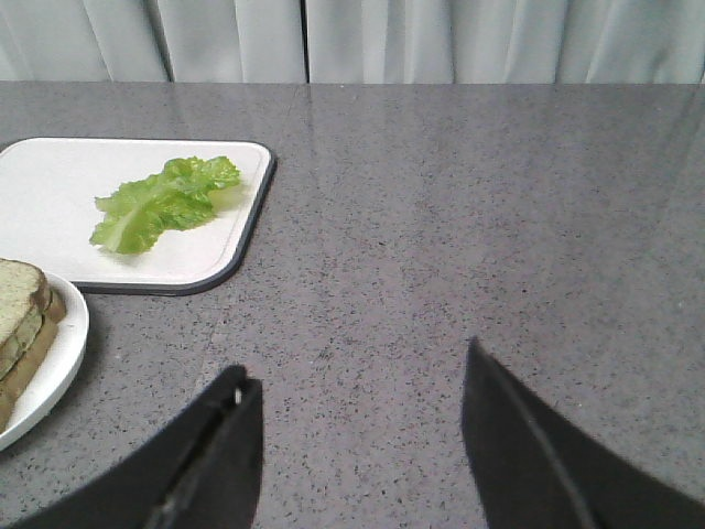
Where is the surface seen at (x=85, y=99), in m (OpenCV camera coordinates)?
(-0.350, -0.201, 0.726)

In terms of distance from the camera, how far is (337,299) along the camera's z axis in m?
0.42

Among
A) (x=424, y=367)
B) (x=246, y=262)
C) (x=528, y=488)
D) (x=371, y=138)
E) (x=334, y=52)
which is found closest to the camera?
(x=528, y=488)

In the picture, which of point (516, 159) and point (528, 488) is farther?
point (516, 159)

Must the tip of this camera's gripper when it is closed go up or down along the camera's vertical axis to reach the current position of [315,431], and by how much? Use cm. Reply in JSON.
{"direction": "down", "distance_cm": 7.9}

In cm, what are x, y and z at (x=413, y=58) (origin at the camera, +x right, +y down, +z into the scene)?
(8.5, -25.3, 71.6)

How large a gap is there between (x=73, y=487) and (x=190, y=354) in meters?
0.11

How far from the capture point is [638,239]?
47.3cm

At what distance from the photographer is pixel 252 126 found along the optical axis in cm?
65.8

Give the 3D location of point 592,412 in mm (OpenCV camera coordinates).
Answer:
(152, 101, 342)

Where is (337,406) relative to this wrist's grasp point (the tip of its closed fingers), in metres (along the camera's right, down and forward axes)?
(-0.010, 0.067, 0.232)

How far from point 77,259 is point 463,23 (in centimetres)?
52.9

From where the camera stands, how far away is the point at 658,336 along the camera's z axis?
0.39 metres

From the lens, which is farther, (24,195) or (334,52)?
(334,52)

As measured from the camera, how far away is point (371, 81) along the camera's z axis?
0.74m

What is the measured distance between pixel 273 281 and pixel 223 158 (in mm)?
159

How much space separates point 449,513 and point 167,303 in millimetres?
255

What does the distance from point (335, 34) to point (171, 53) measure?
22.6 cm

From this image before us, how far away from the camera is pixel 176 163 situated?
0.54 m

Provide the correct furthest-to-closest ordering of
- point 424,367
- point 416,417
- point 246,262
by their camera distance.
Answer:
point 246,262, point 424,367, point 416,417

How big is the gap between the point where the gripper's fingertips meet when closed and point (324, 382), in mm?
253

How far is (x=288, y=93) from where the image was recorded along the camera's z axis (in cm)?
73.1

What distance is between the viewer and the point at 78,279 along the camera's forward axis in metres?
0.44

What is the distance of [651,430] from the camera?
1.088ft

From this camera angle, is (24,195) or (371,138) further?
(371,138)

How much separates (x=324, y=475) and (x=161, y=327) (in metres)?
0.17

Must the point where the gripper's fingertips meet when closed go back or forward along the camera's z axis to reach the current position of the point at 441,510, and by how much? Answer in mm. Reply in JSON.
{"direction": "forward", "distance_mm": 180}
